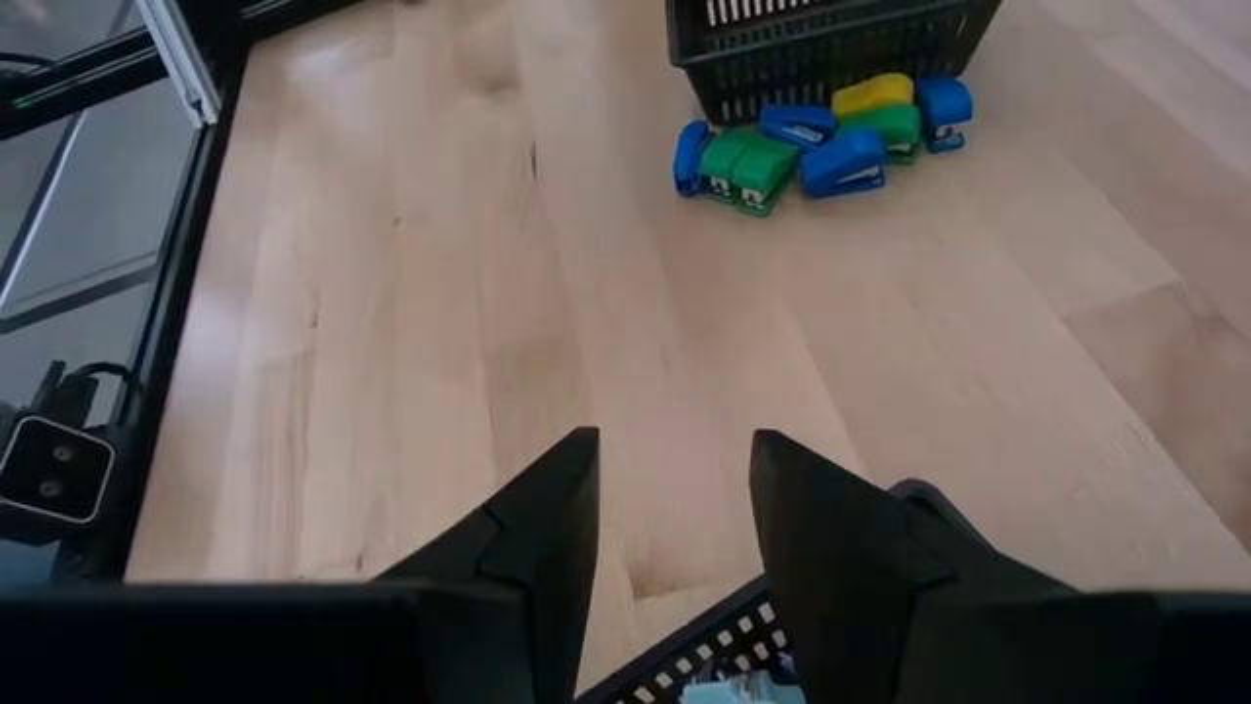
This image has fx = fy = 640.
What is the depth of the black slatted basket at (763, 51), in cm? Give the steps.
True size ≈ 14.2 cm
Opposite edges: (673, 62), (966, 62)
Apparent size = 966 - 673 = 293 px
Distance = focal length × true size / apparent size = 640 × 14.2 / 293 = 31.0 cm
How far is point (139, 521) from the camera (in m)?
0.304
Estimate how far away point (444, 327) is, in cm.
32.0
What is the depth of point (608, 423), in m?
0.269
